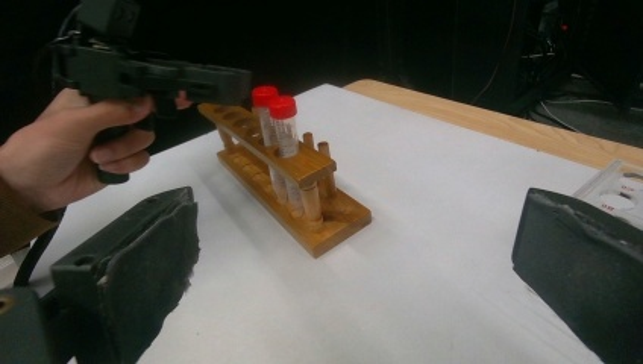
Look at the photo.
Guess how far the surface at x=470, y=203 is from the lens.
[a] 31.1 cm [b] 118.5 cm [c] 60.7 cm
[a]
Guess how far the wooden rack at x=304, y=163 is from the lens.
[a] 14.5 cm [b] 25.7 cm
[b]
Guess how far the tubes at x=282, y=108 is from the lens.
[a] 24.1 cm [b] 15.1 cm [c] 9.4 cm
[a]
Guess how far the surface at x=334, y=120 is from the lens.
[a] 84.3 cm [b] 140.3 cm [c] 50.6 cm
[c]
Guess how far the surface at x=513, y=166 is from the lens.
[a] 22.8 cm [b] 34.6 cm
[b]
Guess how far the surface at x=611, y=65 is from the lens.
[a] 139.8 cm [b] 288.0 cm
[a]
